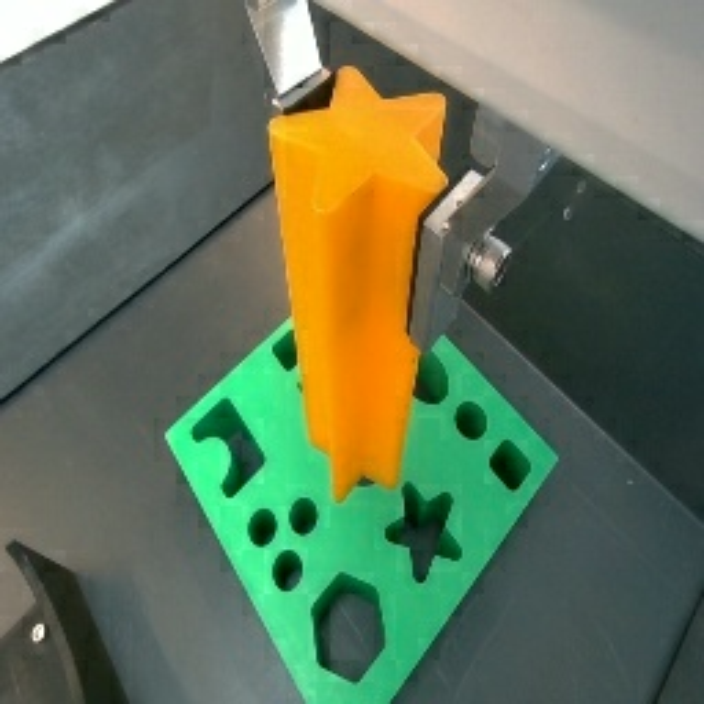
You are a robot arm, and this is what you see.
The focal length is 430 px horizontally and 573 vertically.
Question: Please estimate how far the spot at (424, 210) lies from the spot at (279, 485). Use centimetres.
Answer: 25.7cm

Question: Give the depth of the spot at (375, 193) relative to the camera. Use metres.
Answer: It's roughly 0.121m from the lens.

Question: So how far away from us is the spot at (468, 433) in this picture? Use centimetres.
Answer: Approximately 38.8cm.

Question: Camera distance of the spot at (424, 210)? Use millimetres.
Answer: I'd estimate 117mm.

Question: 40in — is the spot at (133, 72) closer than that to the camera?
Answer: yes

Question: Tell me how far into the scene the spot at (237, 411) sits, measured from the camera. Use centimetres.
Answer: The camera is 36.7cm from the spot at (237, 411).

